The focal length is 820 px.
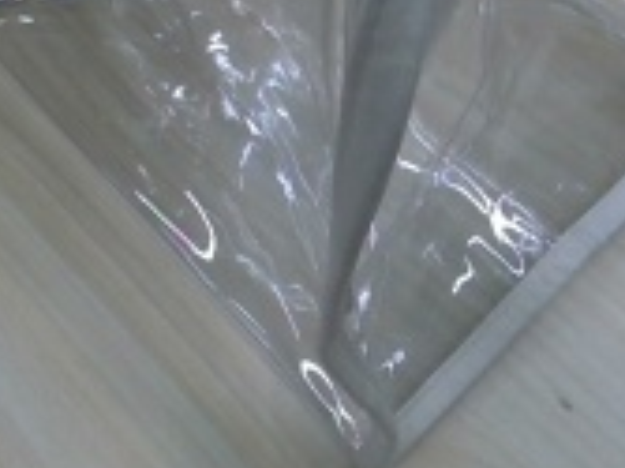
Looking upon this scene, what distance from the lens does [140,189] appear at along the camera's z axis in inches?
11.65

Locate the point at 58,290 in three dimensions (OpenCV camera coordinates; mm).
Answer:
(-89, 20, 279)

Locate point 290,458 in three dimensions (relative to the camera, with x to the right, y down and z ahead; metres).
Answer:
(-0.008, 0.070, 0.261)

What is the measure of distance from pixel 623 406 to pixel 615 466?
0.75 inches

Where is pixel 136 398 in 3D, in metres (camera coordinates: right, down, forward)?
(-0.058, 0.054, 0.265)

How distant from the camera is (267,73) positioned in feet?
1.043

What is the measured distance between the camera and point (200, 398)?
0.267 meters

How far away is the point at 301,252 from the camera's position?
289 mm

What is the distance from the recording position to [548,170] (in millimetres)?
307

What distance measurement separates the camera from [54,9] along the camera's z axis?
0.326 meters

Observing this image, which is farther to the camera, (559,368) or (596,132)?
(596,132)

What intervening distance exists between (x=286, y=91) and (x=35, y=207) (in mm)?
105

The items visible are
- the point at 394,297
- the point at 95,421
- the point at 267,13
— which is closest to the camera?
the point at 95,421

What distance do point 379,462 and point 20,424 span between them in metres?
0.115

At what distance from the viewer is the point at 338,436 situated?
0.265 m

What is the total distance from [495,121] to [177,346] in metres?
0.145

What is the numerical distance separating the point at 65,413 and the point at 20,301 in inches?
1.70

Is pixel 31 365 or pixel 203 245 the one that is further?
pixel 203 245

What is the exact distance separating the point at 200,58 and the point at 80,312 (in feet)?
0.368

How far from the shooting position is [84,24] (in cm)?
32.4

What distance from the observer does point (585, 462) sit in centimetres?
26.6

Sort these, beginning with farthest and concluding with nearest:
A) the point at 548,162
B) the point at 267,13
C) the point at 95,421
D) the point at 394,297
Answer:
the point at 267,13, the point at 548,162, the point at 394,297, the point at 95,421

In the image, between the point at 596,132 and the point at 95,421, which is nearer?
the point at 95,421
